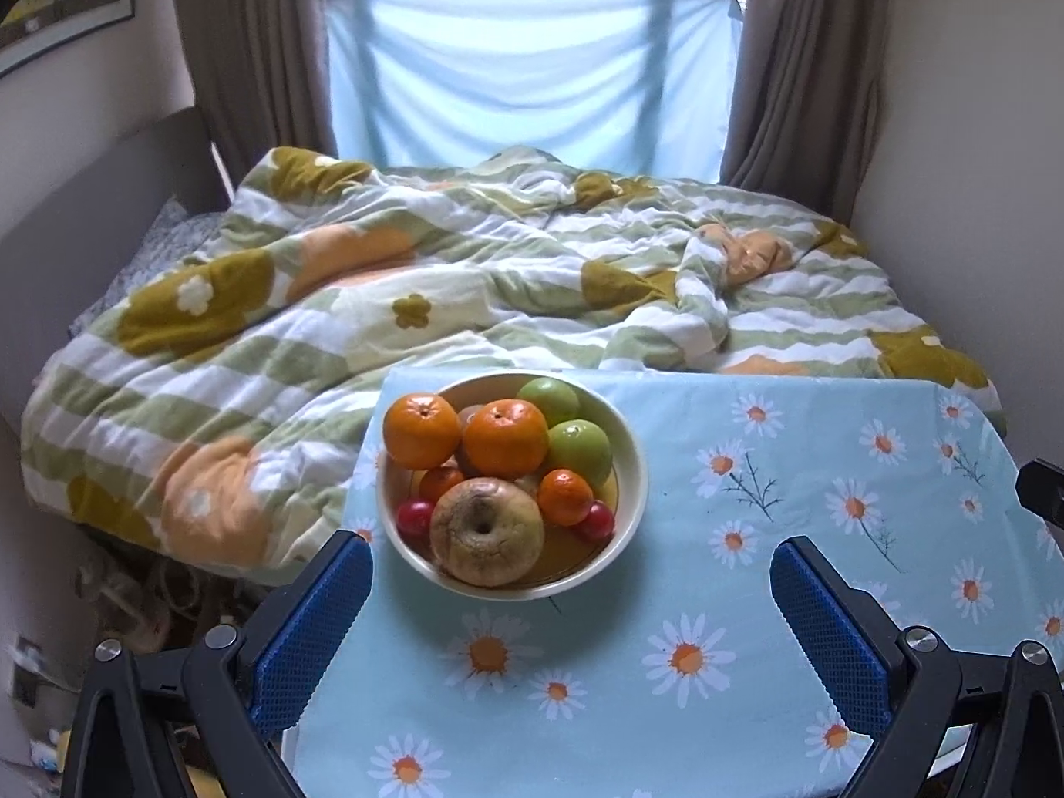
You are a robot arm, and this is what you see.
Picture-wise, does getting the wrinkled brown apple seen at (489, 533) to the blue daisy cloth seen at (655, 703) require moving it down or up?
=> down
Seen from the wrist camera, is moving the blue daisy cloth seen at (655, 703) toward the wrinkled brown apple seen at (489, 533) a move to the right or to the left?
=> left
Is a finger opening of 0.1 metres wide enough for the wrinkled brown apple seen at (489, 533)? Write 1 for yes and 0 for no.
=> 1
